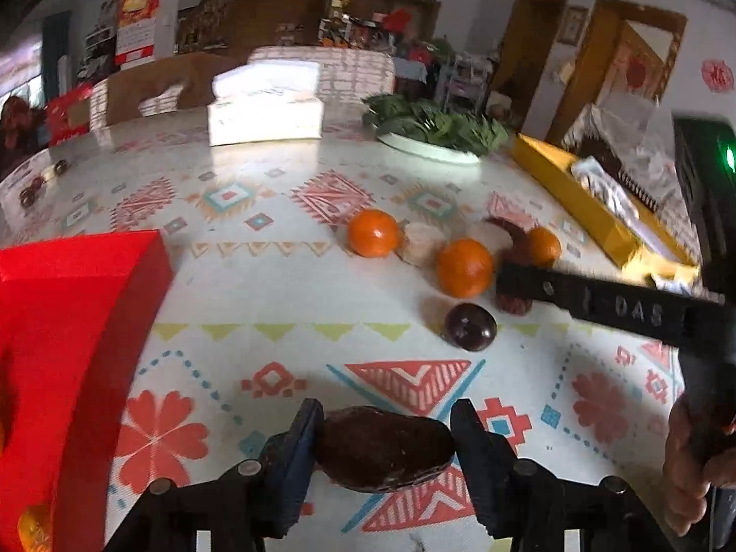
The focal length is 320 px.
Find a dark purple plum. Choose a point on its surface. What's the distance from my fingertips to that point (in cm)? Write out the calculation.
Where the fingertips would meet: pixel (387, 406), depth ≈ 13.1 cm
Dark purple plum: pixel (469, 327), depth ≈ 15.4 cm
Ahead = object depth − fingertip depth = 15.4 − 13.1 = 2.3 cm
Right of the fingertips ≈ 4.1 cm
Down from the fingertips ≈ -3.3 cm
Distance = √(ahead² + right² + down²) = √(2.3² + 4.1² + (-3.3)²) = 5.7 cm
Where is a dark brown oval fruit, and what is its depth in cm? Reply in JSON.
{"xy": [384, 453], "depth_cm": 9.4}
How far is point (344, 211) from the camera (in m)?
0.235
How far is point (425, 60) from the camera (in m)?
1.995
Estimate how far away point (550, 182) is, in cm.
37.6
